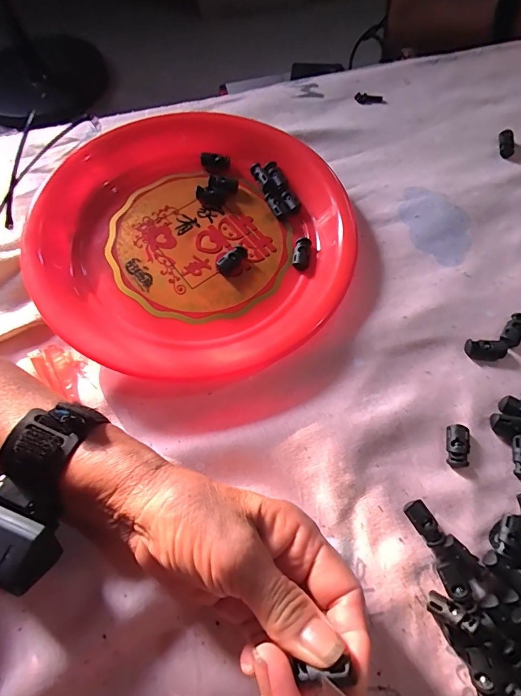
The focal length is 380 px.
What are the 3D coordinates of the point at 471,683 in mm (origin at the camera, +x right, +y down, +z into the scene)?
(119, 188, 212)

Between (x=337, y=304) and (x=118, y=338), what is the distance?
0.164 meters

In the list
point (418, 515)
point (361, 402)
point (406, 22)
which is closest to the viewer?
point (418, 515)

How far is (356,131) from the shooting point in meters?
0.383

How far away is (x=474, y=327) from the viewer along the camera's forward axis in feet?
0.973

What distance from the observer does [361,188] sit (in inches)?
13.85

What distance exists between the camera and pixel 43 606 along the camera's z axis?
22.7 cm

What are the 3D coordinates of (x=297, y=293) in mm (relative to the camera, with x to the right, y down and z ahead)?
(30, -44, 309)

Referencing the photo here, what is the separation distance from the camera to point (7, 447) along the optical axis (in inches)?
8.18

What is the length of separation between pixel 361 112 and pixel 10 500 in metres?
0.448

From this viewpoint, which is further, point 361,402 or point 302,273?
point 302,273

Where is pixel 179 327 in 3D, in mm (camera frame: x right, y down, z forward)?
(-62, -16, 291)

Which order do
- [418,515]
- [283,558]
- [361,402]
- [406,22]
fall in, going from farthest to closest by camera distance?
1. [406,22]
2. [361,402]
3. [418,515]
4. [283,558]

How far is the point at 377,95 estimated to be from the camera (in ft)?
1.310

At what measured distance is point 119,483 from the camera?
202mm

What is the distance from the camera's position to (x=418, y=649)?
21.8 cm

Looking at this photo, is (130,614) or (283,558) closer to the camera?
(283,558)

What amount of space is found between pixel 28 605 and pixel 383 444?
245 mm

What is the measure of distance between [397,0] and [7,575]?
83.7 centimetres

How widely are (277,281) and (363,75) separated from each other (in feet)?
0.901

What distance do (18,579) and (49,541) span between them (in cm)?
2.1

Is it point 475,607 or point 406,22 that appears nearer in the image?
point 475,607

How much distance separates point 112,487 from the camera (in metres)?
0.203
